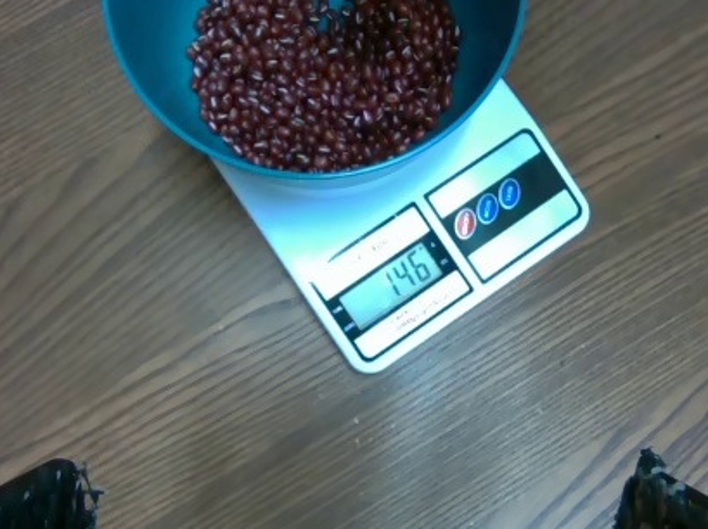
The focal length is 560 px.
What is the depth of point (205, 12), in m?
0.27
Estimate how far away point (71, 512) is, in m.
0.09
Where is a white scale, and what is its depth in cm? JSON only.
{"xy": [402, 244], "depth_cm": 29.0}
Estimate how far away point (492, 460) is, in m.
0.30
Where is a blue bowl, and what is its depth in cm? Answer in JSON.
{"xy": [153, 9], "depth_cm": 24.6}
